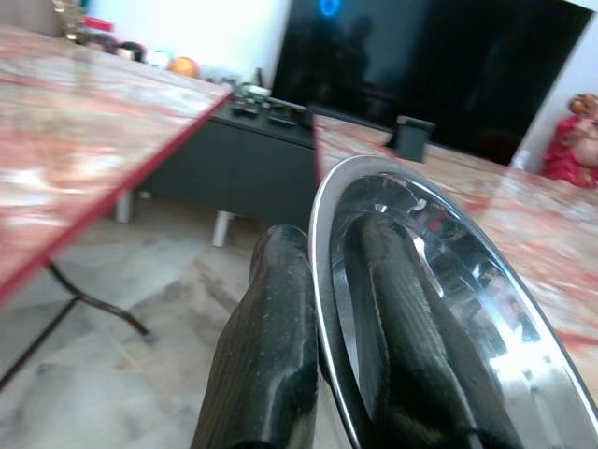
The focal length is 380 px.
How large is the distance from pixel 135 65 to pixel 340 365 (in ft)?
3.20

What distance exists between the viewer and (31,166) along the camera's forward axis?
1.151 feet

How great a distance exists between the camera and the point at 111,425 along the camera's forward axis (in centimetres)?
85.0

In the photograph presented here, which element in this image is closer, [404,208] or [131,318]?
[404,208]

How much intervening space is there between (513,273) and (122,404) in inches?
38.78

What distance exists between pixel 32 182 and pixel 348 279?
0.35 meters

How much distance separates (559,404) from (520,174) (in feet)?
3.07

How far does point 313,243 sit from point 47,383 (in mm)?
1079

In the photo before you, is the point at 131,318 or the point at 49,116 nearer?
the point at 49,116

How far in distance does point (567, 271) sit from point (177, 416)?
2.868 ft

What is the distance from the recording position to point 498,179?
33.34 inches

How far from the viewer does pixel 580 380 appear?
0.506 feet

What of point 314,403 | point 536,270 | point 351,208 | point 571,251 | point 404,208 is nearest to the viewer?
point 314,403

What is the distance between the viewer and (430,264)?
18.9cm

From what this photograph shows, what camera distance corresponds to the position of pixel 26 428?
31.62 inches

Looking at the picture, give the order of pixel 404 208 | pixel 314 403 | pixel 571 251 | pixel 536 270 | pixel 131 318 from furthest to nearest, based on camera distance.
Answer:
pixel 131 318
pixel 571 251
pixel 536 270
pixel 404 208
pixel 314 403

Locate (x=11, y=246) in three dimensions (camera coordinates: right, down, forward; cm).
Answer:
(-19.7, 1.7, 25.4)

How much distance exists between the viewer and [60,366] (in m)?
0.94

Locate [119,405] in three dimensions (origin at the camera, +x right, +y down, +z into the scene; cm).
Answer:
(-43.7, 43.9, 89.3)

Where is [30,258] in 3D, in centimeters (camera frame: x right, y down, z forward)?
(-18.1, 2.5, 25.0)

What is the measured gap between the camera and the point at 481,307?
180 millimetres

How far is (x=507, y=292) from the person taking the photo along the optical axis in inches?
6.95

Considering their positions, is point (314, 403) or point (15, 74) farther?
point (15, 74)
